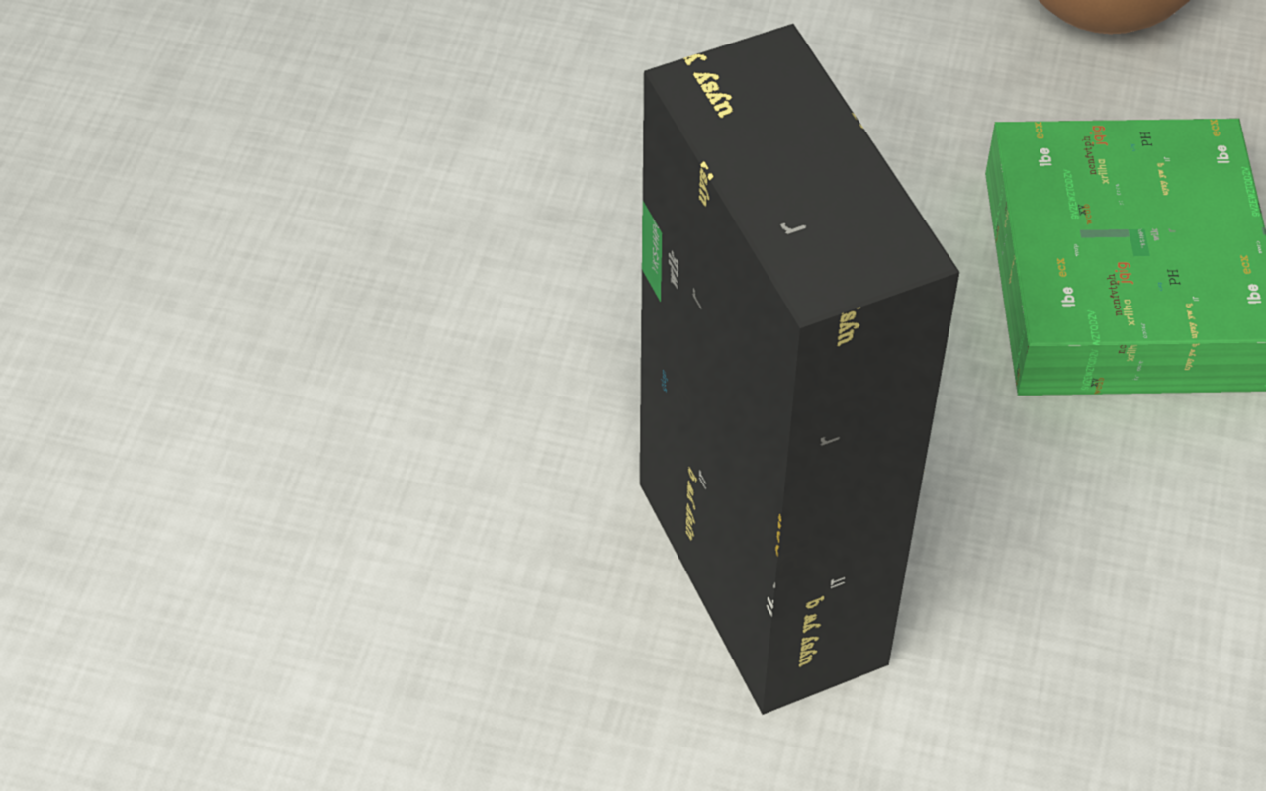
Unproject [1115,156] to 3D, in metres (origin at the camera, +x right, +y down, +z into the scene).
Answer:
(0.150, -0.074, 0.745)

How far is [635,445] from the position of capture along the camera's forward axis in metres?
0.712

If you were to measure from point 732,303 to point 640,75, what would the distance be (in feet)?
0.847

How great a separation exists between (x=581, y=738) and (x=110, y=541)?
0.493 feet

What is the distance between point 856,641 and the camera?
0.647m

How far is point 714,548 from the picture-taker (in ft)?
2.121

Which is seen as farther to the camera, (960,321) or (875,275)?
(960,321)

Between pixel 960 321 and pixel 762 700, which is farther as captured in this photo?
pixel 960 321

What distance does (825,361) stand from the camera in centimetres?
53.2

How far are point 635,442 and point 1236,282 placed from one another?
186 millimetres

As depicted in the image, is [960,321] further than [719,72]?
Yes

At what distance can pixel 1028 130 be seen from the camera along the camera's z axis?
751 mm

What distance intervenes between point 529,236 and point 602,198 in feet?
0.092

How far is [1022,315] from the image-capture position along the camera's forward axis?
0.712 metres

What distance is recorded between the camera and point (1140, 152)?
746 mm

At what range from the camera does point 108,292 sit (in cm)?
74.5

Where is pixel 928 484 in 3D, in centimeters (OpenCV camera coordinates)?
(8.7, 2.6, 70.4)
